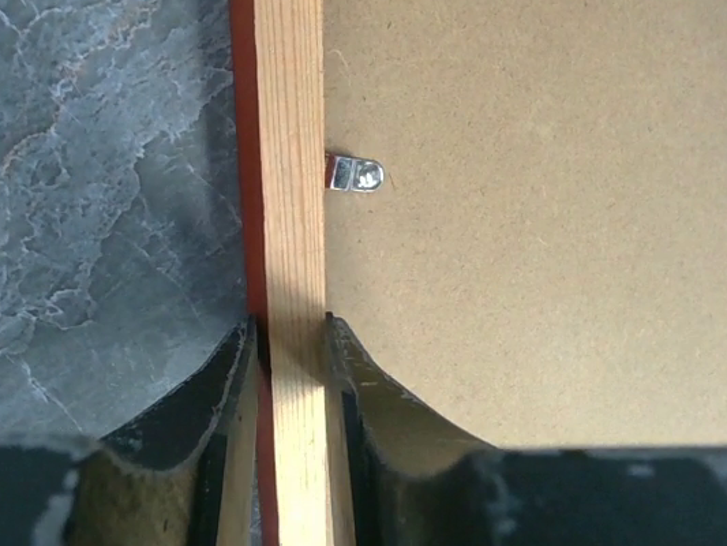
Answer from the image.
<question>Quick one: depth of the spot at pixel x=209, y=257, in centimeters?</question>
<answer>Its depth is about 14.2 cm.</answer>
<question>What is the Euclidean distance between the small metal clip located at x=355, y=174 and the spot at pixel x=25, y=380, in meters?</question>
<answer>roughly 0.093 m</answer>
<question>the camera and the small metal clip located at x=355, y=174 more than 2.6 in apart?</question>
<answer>yes</answer>
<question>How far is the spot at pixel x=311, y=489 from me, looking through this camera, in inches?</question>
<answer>Depth: 6.3 in.</answer>
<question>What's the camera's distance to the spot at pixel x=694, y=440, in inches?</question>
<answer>Depth: 10.6 in.</answer>
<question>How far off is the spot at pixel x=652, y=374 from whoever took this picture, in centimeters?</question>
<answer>23.8 cm from the camera.</answer>
